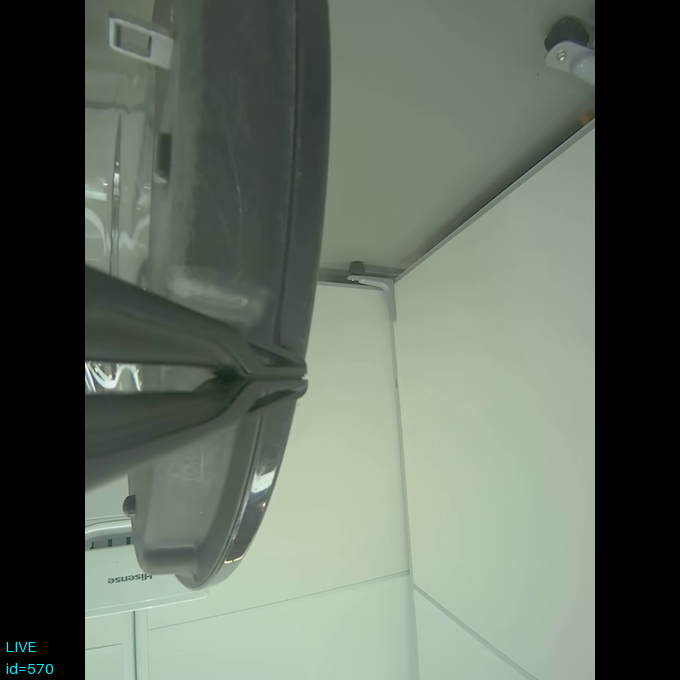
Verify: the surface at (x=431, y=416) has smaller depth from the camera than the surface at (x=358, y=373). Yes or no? Yes.
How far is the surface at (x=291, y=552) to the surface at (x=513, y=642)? It comes to 21.4 in.
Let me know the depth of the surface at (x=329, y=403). Roughly 39.0 in.
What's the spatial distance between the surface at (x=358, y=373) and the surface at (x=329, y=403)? That's roughly 5.0 in.
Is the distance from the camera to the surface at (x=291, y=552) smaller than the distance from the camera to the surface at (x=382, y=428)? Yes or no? Yes.
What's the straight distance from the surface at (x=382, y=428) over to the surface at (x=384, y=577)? ~16.6 in
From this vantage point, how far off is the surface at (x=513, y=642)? I'd estimate 23.6 in.
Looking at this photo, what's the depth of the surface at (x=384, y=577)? I'd estimate 35.9 in.
